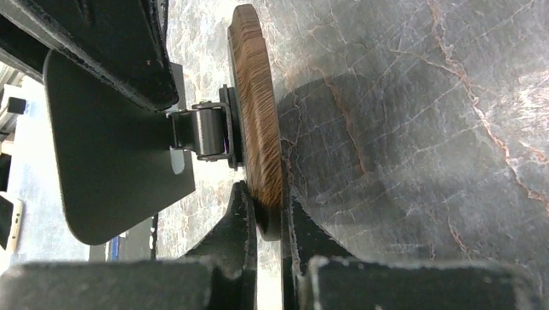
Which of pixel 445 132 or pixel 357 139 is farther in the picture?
pixel 357 139

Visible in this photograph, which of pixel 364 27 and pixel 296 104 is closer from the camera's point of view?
pixel 364 27

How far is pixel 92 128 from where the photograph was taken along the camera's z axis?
0.389 ft

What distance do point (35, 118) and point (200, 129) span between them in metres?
0.59

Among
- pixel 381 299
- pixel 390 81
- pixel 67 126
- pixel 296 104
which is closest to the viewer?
pixel 381 299

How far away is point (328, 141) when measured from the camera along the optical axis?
0.544 feet

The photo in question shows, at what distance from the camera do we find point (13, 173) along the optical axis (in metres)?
0.66

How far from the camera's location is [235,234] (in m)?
0.09

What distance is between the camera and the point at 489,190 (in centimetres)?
11.6

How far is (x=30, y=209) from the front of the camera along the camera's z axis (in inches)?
20.95

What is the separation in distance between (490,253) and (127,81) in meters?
0.13

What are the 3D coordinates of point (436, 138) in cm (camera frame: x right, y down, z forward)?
(5.8, -0.6, 13.1)

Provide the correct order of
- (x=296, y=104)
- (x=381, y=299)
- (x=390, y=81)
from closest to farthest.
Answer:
(x=381, y=299)
(x=390, y=81)
(x=296, y=104)

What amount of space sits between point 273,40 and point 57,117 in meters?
0.12

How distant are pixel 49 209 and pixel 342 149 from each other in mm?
433

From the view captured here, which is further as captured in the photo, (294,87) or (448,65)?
(294,87)

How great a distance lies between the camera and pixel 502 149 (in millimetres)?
115

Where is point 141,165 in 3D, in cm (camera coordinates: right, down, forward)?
(-4.9, 0.4, 13.7)

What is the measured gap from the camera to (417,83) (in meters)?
0.14

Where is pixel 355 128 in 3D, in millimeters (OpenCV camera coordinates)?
(34, -11, 156)

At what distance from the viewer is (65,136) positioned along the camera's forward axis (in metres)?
0.11

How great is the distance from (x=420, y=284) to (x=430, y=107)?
0.372ft

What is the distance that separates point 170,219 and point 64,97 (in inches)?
6.12
